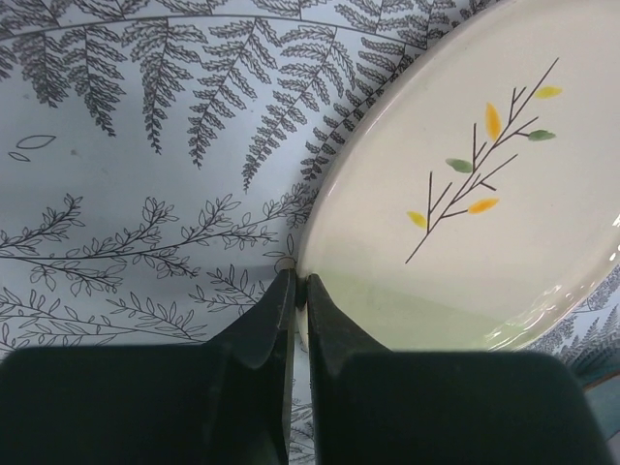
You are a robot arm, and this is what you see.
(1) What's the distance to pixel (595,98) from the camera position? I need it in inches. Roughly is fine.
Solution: Roughly 6 in.
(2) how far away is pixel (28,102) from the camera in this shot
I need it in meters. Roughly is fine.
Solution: Roughly 0.09 m.
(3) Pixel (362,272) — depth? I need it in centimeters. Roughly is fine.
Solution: The depth is 17 cm.
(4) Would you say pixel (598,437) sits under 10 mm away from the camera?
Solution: no
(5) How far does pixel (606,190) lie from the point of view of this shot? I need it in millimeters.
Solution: I'd estimate 198 mm.
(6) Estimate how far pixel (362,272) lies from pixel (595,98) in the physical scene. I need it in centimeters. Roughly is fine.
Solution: ~12 cm
